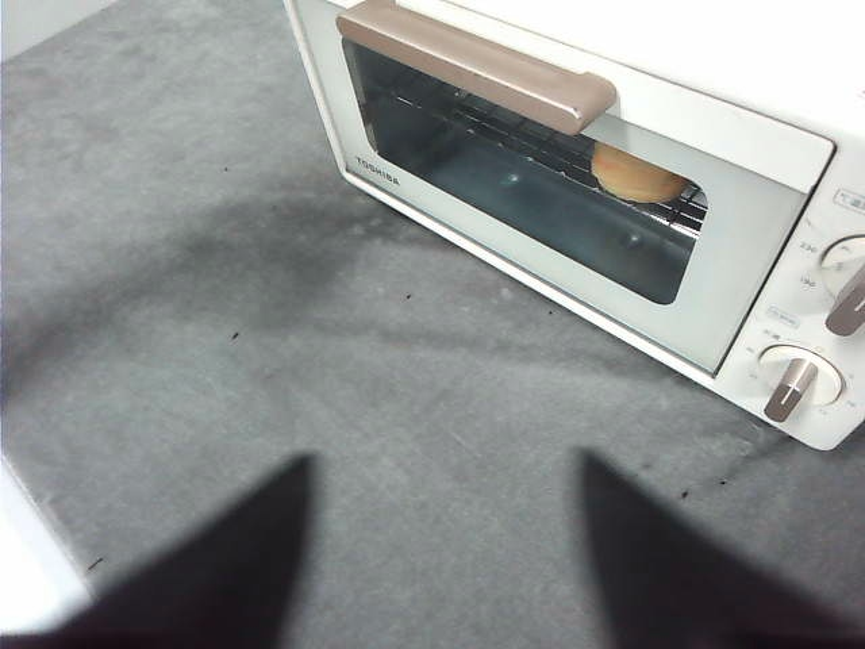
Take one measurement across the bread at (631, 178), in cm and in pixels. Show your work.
Real size ≈ 4.6 cm
Edge pixels: (592, 161), (673, 197)
Apparent size = √((673 - 592)² + (197 - 161)²) = 89 px
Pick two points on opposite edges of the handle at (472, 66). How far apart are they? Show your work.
Real size ≈ 2.4 cm
Edge pixels: (464, 90), (483, 39)
Apparent size = √((483 - 464)² + (90 - 39)²) = 54 px
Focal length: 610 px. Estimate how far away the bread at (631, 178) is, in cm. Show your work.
Depth = focal length · real size / apparent size = 610 · 4.6 / 89 = 31.5 cm
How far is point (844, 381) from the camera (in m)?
0.27
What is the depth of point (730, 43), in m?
0.22
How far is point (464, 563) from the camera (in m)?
0.33
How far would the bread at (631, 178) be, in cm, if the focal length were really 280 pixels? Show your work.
Depth = focal length · real size / apparent size = 280 · 4.6 / 89 = 14.5 cm
